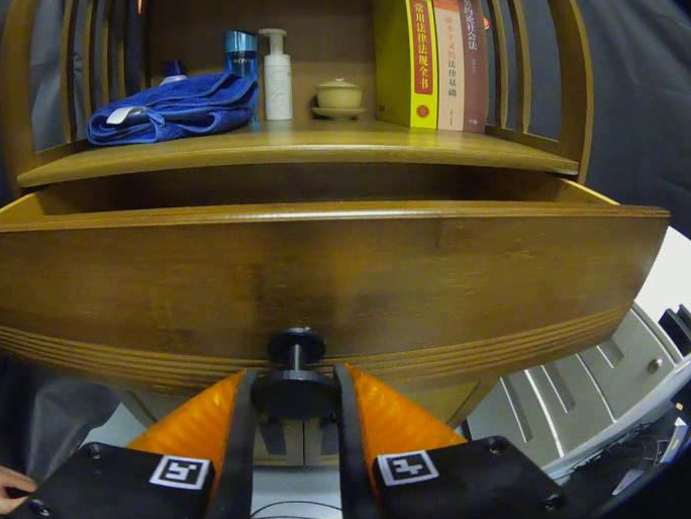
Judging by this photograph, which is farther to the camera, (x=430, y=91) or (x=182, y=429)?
(x=430, y=91)

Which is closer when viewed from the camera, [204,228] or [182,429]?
[182,429]

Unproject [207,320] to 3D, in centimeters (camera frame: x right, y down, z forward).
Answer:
(-5.9, 3.1, 13.3)

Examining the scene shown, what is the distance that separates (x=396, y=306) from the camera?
0.142m

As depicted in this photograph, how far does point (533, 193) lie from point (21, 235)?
1.262ft

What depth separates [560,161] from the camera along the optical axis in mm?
252

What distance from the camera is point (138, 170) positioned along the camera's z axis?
205 millimetres

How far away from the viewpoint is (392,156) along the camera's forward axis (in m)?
0.232

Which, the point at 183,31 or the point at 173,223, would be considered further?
the point at 183,31

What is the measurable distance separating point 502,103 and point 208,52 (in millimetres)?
491

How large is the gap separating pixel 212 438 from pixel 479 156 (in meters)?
0.268

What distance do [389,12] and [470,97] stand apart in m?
0.204

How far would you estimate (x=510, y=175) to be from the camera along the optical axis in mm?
306

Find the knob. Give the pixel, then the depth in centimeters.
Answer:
(295, 387), 11.3 centimeters

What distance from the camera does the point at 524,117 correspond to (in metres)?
0.332

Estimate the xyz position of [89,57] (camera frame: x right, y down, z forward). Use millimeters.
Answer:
(-319, -302, 249)

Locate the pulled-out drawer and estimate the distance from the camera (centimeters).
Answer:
[297,281], 12.9 centimeters

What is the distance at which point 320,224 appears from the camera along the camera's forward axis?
0.388ft

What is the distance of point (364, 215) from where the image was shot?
12.0 cm
